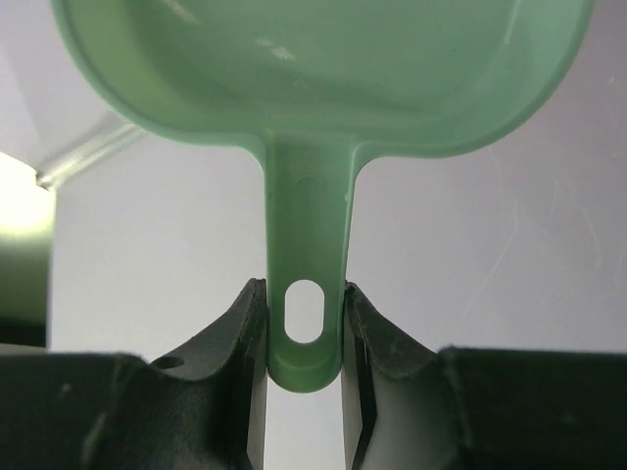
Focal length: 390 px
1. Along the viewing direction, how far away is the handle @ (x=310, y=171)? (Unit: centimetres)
10.4 cm.
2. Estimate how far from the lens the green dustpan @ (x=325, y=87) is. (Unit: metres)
0.109 m.
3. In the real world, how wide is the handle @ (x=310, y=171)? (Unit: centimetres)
2.3 cm.
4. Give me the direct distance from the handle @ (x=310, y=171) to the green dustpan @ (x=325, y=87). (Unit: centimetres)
2.6 cm.
